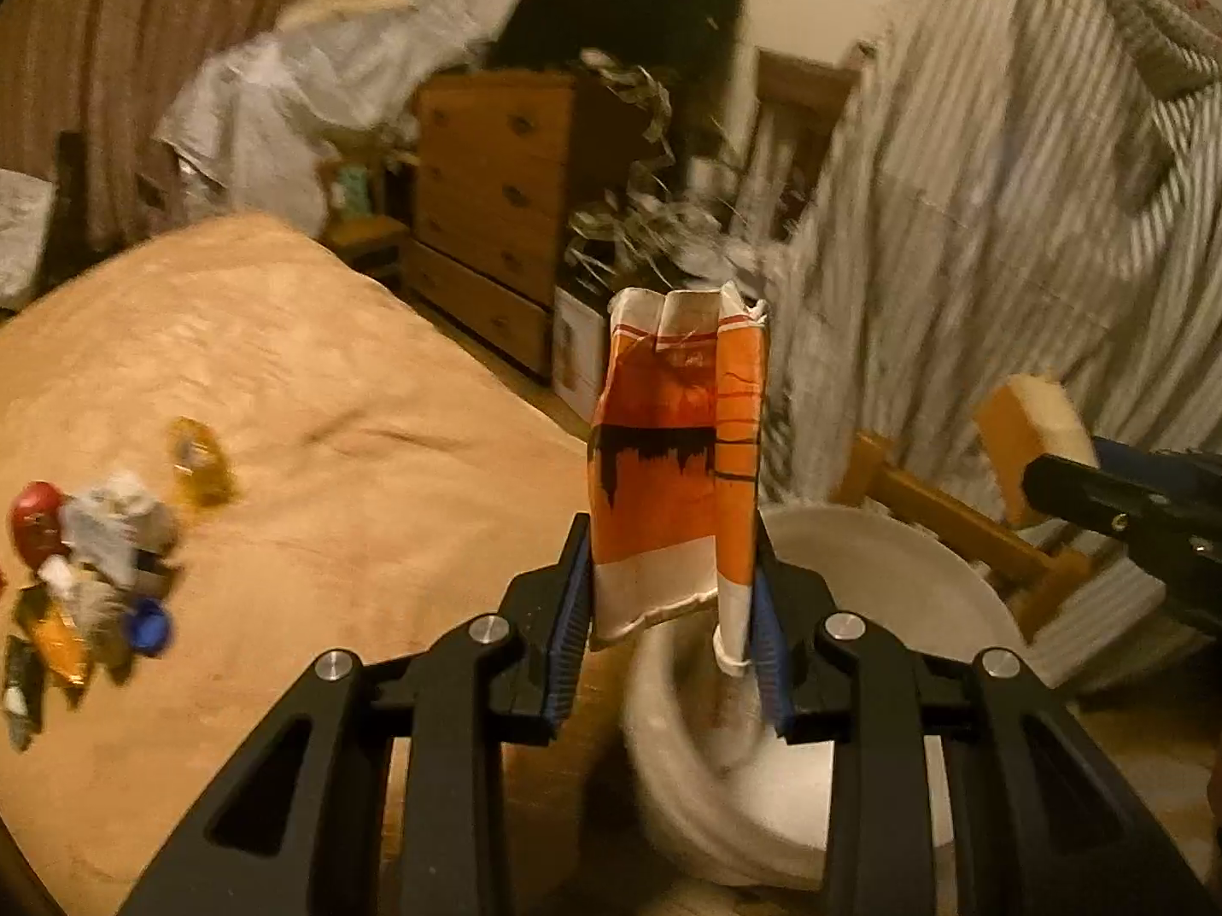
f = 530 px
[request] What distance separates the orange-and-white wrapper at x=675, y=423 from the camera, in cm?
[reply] It's about 11.3 centimetres away.
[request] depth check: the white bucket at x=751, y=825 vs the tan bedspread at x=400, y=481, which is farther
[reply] Probably the tan bedspread.
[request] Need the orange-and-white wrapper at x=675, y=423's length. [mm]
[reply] Around 72 millimetres, longest side.
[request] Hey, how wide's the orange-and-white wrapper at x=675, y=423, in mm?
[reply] I'd put it at 34 millimetres.
